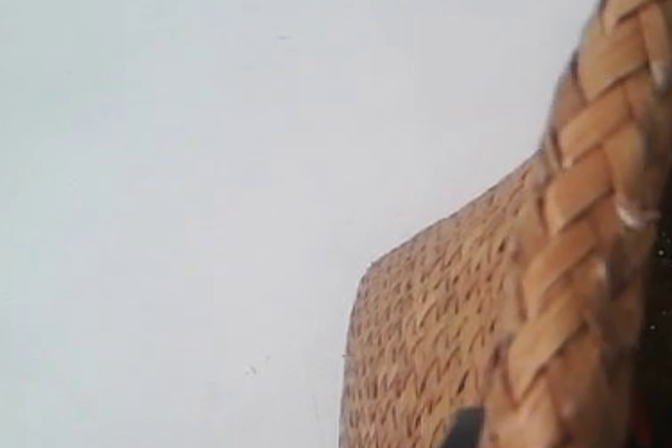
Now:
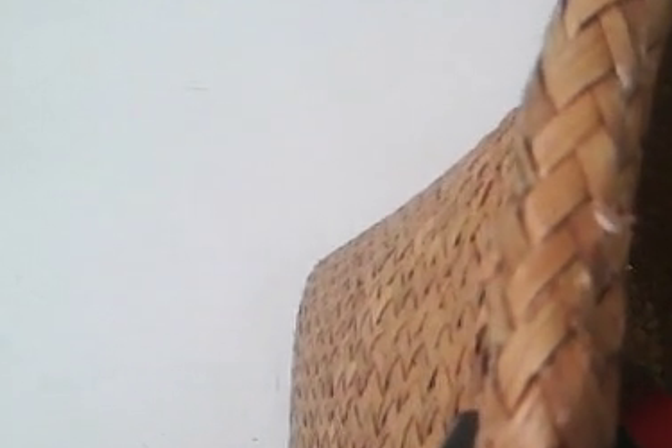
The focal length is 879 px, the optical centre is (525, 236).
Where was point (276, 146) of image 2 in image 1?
[358, 90]
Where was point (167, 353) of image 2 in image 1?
[264, 282]
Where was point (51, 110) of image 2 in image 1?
[150, 62]
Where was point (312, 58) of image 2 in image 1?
[390, 6]
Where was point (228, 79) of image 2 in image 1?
[311, 29]
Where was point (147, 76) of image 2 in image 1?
[236, 28]
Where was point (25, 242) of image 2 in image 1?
[133, 183]
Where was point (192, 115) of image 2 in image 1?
[279, 63]
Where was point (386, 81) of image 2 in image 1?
[461, 26]
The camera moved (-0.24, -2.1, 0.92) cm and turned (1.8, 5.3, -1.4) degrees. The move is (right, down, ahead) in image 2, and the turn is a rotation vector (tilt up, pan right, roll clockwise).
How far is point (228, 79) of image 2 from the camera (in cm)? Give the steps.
Same point in image 1: (311, 29)
Lens distortion: small
Without the rotation = (311, 29) rotated by (-1.8, -5.3, 1.4) degrees = (229, 47)
Disparity in y = 47 - 79 = -32 px
Pixels from centre = 47 - 236 = -189 px
Depth = (focal length * move down - pixels from centre * move ahead) / disparity = (879 * (-2.1) - (-189) * 0.92) / (-32) = (-1845.9 - (-173.88)) / (-32) = -1672.02 / (-32) = 52.3 cm
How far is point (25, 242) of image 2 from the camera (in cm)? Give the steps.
Same point in image 1: (133, 183)
Lens distortion: too large to triangulate
Estimated depth ≈ 41.8 cm
